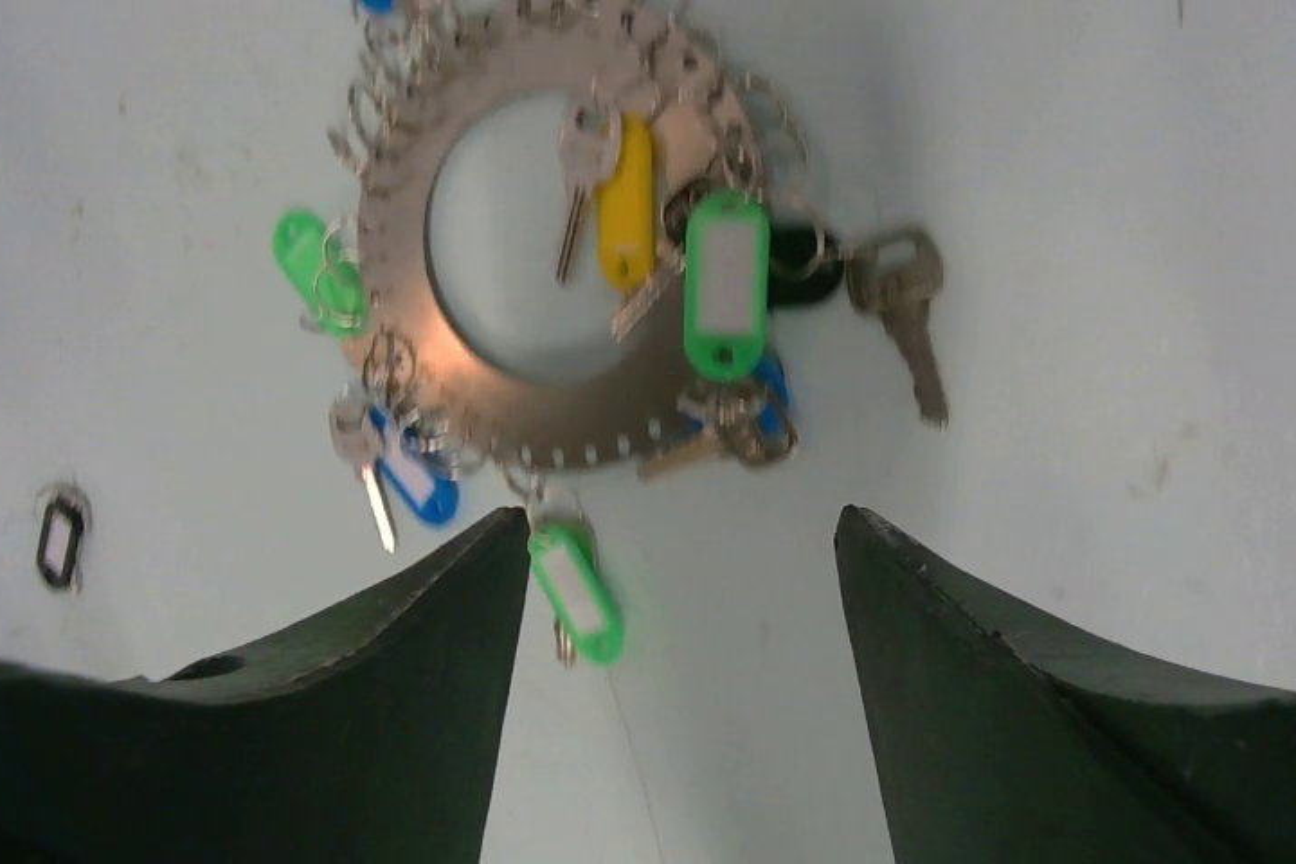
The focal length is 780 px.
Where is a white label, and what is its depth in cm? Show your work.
Location: (728, 260)
Edges: (726, 336), (730, 220)
Size in pixels = √((730 − 726)² + (336 − 220)²) = 116 px
True size ≈ 3.0 cm
Distance from the camera = focal length × true size ÷ size in pixels = 780 × 3.0 ÷ 116 = 20.2 cm
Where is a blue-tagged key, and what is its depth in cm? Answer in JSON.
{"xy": [432, 494], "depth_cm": 27.1}
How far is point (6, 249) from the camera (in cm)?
32.5
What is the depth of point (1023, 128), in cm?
18.8
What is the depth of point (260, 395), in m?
0.29
